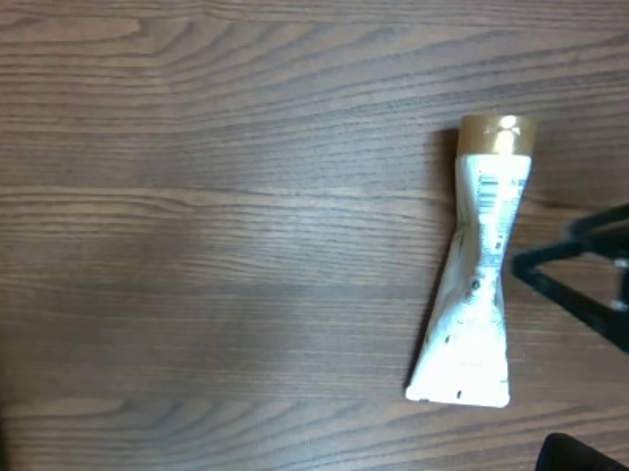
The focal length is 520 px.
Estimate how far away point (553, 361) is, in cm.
39.8
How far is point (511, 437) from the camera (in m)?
0.40
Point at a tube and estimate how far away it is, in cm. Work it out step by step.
Pixel: (460, 373)
Edge pixels: (457, 404), (484, 116)
Span in the image = √((484 - 457)² + (404 - 116)²) = 289 px
True span ≈ 20.5 cm
Distance from the camera = focal length · true span / span in the image = 520 · 20.5 / 289 = 36.9 cm
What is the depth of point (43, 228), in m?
0.39
